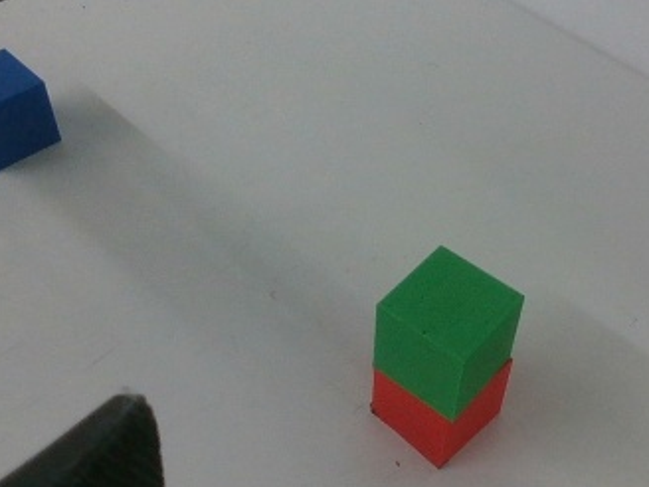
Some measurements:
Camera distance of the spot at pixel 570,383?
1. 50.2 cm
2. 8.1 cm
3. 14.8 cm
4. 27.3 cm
1
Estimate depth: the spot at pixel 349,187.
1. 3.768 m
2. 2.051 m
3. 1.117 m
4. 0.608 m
4
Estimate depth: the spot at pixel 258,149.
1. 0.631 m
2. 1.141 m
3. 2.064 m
1
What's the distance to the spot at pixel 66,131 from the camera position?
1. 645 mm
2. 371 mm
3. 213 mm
1
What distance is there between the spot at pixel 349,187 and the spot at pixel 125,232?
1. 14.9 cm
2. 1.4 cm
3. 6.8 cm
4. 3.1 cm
1
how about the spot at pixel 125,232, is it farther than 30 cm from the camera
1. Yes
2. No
1
